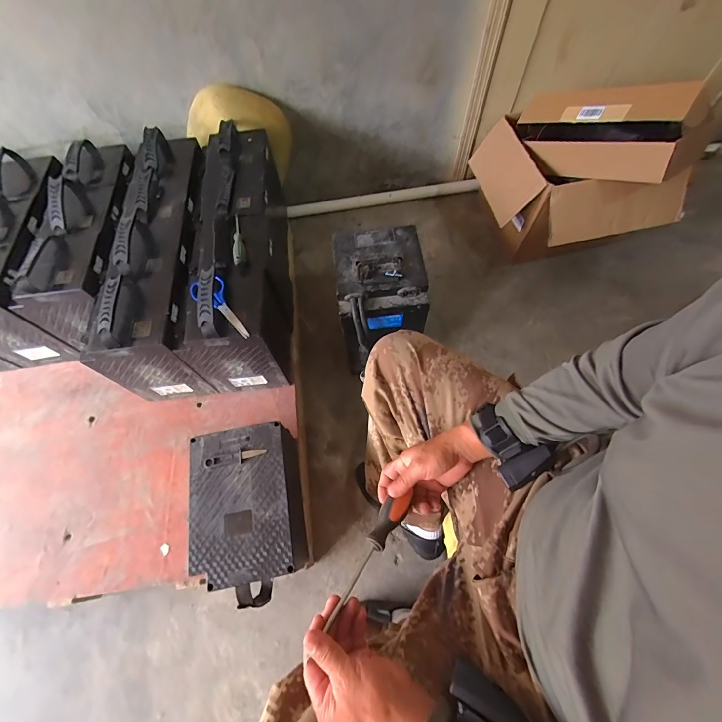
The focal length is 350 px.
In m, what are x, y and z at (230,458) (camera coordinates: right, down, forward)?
(-0.244, 0.182, 0.653)

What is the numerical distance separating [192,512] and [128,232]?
55.3 centimetres

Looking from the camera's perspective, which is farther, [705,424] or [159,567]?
[159,567]

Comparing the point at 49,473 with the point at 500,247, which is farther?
the point at 500,247

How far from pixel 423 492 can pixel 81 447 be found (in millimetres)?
813

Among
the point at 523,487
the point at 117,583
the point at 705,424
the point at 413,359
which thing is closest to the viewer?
the point at 705,424

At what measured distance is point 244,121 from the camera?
896 millimetres

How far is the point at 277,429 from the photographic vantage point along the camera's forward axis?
677 mm

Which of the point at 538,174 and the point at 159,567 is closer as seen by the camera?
the point at 159,567

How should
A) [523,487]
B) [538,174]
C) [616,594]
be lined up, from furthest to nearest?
[538,174] → [523,487] → [616,594]

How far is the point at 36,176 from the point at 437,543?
130.6 centimetres

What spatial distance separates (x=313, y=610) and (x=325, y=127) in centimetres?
126.6

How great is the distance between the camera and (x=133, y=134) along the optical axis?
957 mm

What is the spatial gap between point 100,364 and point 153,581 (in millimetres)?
447

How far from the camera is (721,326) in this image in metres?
0.22

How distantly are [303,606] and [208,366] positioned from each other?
56.4 cm

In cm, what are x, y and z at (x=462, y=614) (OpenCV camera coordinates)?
(12.4, 31.0, 42.8)

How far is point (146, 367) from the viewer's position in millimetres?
713

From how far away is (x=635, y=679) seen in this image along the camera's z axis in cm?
21.9

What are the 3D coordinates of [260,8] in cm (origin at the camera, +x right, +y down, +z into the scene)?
(-22.2, -78.0, 77.3)

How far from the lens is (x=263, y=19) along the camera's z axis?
2.591 feet

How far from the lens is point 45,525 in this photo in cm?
75.7

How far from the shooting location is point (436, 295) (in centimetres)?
109.7
